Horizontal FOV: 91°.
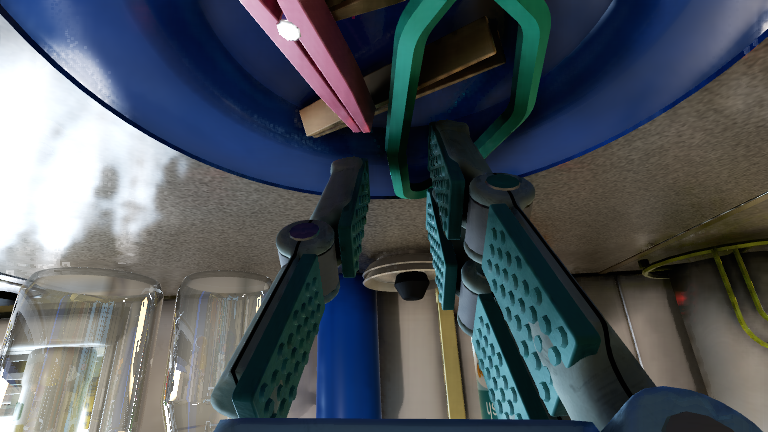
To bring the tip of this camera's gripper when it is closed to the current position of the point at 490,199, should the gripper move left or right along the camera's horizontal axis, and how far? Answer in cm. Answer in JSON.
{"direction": "right", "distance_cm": 1.9}

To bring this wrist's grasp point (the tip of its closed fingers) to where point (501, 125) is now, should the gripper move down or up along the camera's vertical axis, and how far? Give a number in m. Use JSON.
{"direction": "up", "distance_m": 0.027}

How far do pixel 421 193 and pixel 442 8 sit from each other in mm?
92

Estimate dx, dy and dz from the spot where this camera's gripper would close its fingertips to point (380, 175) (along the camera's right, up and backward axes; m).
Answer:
(-0.007, 0.013, -0.040)

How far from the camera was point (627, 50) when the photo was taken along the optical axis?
113mm

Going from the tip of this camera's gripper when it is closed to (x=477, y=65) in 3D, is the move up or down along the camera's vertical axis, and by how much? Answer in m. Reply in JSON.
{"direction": "up", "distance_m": 0.041}

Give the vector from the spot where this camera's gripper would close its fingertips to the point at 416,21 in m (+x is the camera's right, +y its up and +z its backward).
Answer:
(0.002, 0.039, 0.044)

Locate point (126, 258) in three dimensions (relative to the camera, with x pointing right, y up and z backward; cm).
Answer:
(-21.7, -3.6, -32.0)

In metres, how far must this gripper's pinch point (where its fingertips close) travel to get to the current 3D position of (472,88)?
0.050

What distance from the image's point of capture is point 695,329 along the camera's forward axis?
369mm

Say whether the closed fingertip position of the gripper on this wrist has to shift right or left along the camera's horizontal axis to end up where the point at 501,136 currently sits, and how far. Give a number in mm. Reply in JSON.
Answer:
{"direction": "right", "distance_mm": 37}

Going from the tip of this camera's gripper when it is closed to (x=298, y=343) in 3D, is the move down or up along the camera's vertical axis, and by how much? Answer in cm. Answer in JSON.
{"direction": "down", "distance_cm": 3.2}

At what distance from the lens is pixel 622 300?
18.03 inches

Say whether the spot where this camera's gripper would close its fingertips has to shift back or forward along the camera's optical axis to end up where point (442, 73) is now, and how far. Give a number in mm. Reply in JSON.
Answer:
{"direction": "back", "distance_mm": 21}

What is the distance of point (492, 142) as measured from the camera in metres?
0.141

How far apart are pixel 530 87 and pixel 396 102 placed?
4.1 cm

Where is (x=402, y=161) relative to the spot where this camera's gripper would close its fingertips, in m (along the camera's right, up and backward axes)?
(0.002, 0.015, -0.010)

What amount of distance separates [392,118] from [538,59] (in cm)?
4.4

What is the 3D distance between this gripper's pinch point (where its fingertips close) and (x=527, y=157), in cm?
6.6

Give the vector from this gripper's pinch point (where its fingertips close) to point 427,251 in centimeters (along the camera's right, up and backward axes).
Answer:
(3.4, -3.7, -21.0)
